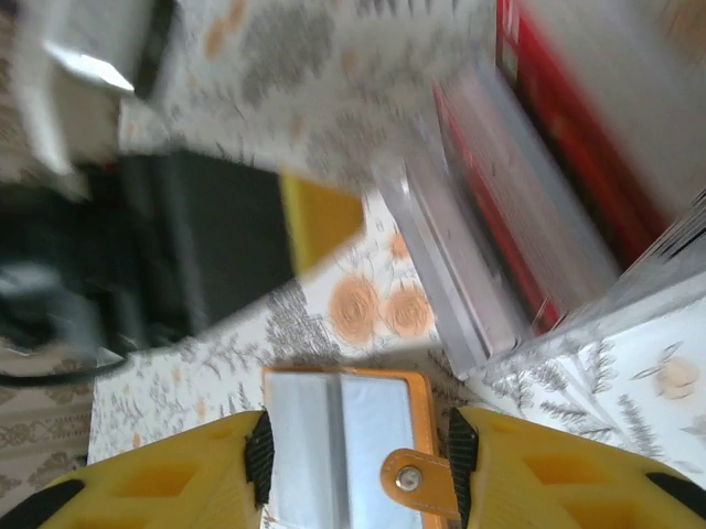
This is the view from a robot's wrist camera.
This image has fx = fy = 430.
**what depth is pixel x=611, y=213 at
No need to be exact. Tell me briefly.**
About 114 mm from the camera.

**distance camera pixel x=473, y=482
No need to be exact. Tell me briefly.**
I'd estimate 77 mm.

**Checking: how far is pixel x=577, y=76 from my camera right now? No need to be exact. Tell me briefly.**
I'd estimate 109 mm.

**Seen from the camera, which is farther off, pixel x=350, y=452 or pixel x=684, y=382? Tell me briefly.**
Pixel x=350, y=452 is the farther one.

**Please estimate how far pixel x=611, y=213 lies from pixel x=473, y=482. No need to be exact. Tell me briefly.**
Somewhere around 80 mm.

